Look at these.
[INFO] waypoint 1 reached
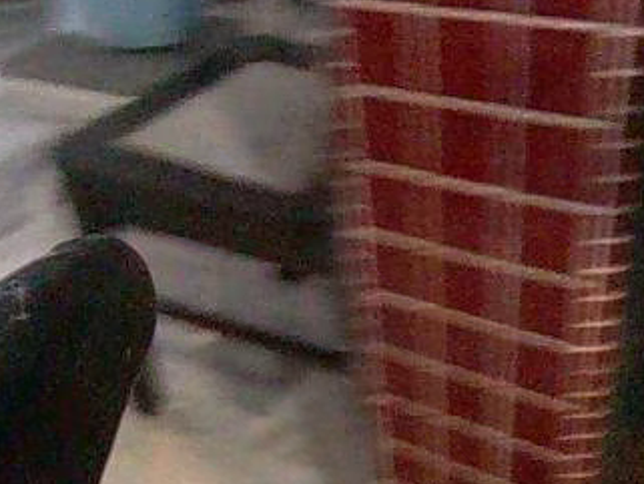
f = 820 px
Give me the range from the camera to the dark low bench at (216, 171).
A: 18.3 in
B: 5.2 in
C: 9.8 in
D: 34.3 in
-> D: 34.3 in
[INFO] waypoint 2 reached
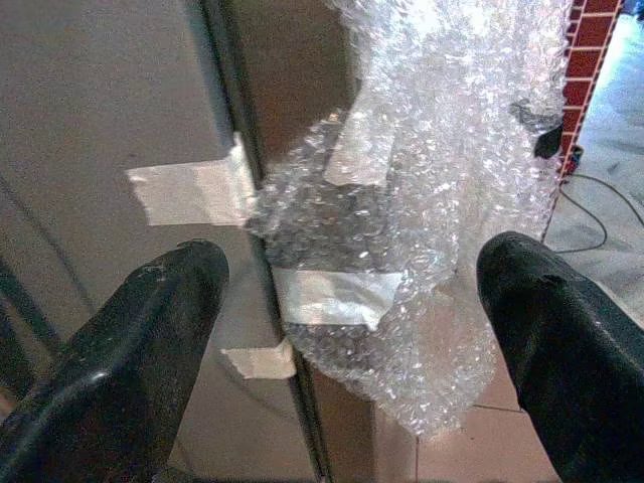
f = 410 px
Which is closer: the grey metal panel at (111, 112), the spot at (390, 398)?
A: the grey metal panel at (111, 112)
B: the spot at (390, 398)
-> A: the grey metal panel at (111, 112)
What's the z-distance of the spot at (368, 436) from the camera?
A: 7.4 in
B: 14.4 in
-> B: 14.4 in
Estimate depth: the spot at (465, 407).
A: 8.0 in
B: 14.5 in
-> B: 14.5 in
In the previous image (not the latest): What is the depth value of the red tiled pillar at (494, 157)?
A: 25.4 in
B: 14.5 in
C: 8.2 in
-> B: 14.5 in
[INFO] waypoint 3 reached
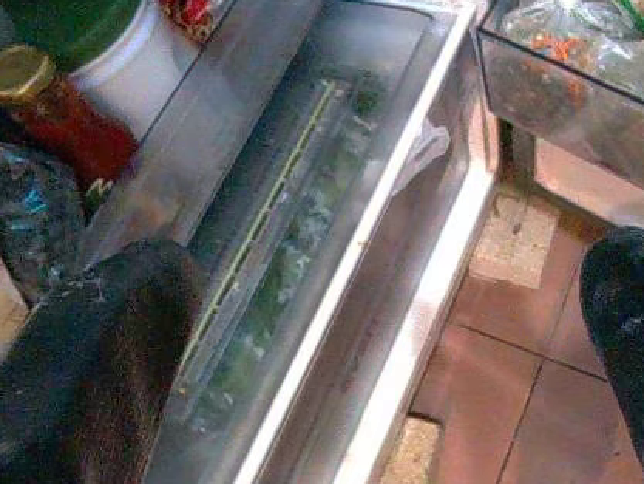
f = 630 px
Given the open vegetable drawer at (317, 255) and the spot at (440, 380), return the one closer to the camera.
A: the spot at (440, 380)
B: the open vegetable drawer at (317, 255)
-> B: the open vegetable drawer at (317, 255)
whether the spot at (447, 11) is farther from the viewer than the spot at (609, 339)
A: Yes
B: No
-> A: Yes
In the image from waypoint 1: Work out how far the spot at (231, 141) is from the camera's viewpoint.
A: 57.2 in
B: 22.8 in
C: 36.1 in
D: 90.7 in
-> C: 36.1 in
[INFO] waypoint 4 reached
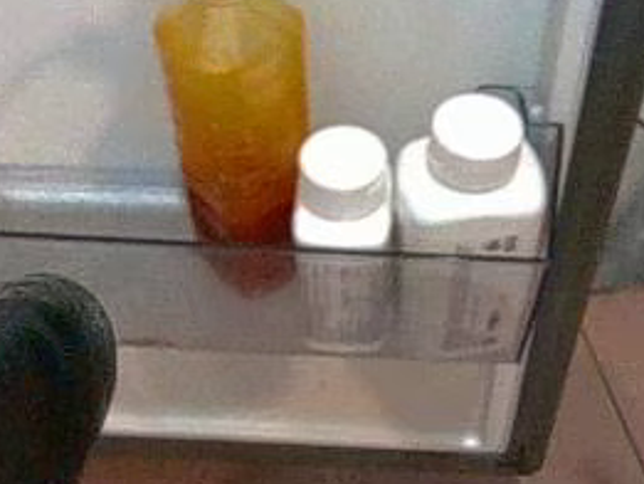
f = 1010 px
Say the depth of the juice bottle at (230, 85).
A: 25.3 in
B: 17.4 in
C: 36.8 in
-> B: 17.4 in
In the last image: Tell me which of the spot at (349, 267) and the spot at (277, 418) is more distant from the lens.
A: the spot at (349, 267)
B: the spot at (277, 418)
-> B: the spot at (277, 418)
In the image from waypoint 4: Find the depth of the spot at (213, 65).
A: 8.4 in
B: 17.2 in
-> B: 17.2 in
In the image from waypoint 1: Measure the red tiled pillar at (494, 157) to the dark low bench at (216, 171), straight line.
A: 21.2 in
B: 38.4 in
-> A: 21.2 in
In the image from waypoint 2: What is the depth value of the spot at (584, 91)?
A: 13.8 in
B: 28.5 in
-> B: 28.5 in
